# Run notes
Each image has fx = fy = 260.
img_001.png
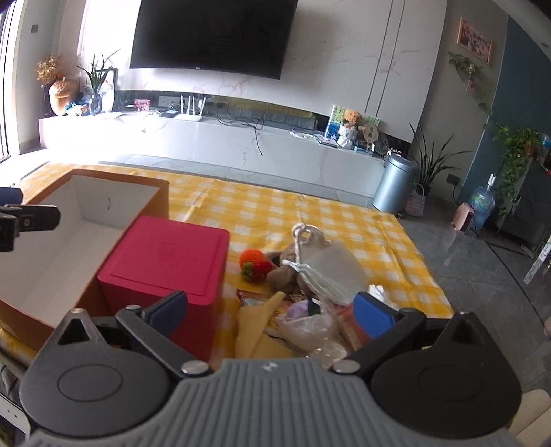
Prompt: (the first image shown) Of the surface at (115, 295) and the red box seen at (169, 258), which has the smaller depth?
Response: surface at (115, 295)

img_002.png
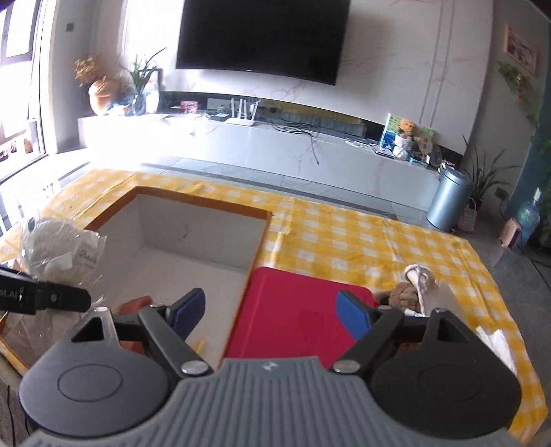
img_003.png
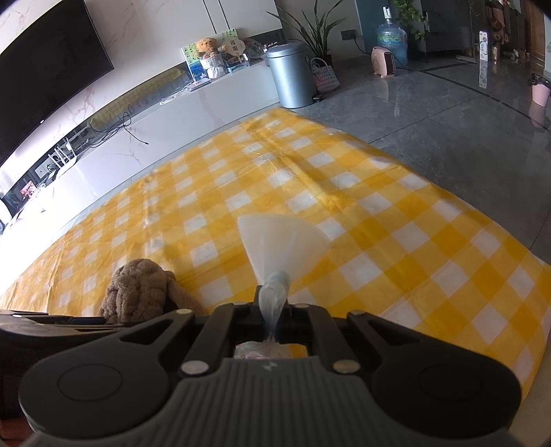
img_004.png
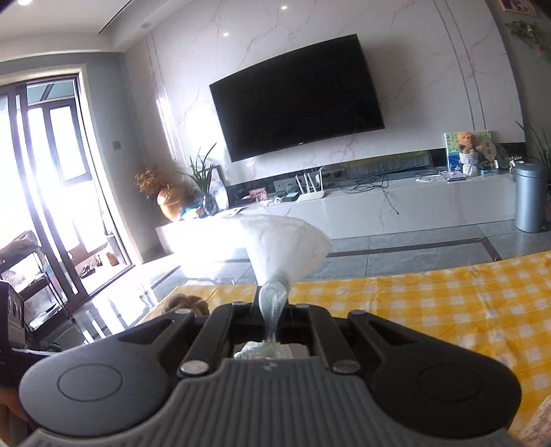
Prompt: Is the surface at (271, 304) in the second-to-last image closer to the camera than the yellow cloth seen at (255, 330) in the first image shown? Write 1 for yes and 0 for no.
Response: 1

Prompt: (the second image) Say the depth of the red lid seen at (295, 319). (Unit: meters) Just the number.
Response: 0.20

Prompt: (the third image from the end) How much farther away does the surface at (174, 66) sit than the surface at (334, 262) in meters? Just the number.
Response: 1.21

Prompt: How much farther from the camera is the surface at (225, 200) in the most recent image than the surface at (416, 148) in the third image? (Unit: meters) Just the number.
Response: 1.31

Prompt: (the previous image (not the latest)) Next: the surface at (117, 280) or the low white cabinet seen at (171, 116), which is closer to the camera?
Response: surface at (117, 280)

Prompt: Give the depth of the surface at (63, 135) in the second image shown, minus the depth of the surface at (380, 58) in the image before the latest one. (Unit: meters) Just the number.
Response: 0.33

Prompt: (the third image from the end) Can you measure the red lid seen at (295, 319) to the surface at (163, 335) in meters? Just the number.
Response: 0.14

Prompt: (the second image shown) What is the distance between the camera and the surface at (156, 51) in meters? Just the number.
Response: 1.57

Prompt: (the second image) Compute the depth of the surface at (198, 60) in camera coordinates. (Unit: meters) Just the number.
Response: 1.52

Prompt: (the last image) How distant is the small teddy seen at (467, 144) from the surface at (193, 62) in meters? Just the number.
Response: 2.25

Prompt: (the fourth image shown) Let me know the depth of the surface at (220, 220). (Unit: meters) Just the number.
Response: 2.06

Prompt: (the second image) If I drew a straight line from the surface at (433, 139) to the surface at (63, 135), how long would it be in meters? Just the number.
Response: 3.28

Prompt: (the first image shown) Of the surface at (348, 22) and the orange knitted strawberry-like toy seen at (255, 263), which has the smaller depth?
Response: orange knitted strawberry-like toy seen at (255, 263)

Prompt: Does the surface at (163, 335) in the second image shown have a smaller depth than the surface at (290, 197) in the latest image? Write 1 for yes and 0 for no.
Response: 1

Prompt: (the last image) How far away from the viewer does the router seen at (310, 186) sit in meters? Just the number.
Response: 1.89

